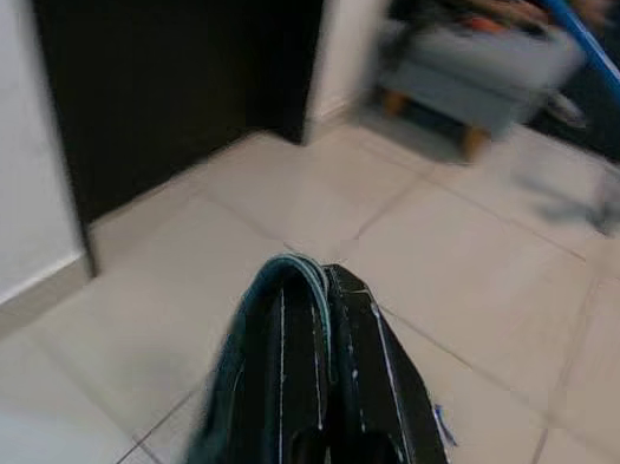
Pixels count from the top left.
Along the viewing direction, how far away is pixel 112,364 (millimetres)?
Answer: Somewhere near 937mm.
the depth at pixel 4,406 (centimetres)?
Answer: 84.6cm from the camera.
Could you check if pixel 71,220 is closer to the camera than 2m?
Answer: yes
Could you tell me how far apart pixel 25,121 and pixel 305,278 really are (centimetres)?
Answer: Close to 89.8cm.
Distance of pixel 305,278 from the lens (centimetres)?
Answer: Close to 9.2cm.
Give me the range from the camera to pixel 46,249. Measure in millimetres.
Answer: Approximately 1009mm.
